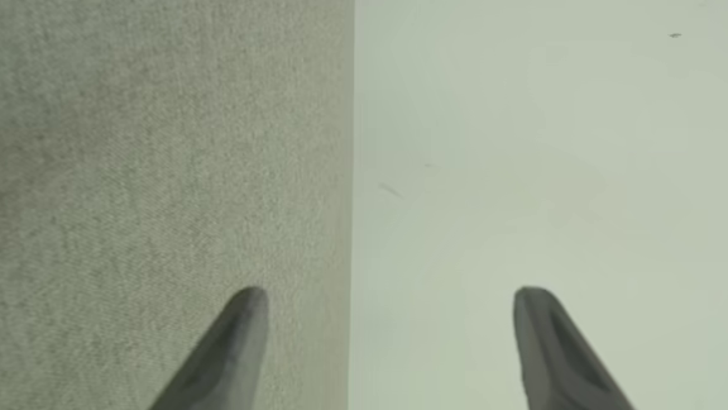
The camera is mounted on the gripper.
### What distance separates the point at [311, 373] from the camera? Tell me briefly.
About 32.3 centimetres from the camera.

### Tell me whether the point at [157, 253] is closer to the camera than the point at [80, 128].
nope

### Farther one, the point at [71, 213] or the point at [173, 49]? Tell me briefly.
The point at [173, 49], I'd say.

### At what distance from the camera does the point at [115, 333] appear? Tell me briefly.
Looks like 14.6 centimetres.

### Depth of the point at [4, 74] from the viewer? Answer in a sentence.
I'd say 10.7 centimetres.

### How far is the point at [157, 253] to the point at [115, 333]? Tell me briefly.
About 2.2 centimetres.

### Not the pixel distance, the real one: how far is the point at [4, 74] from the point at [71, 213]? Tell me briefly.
Just about 3.1 centimetres.

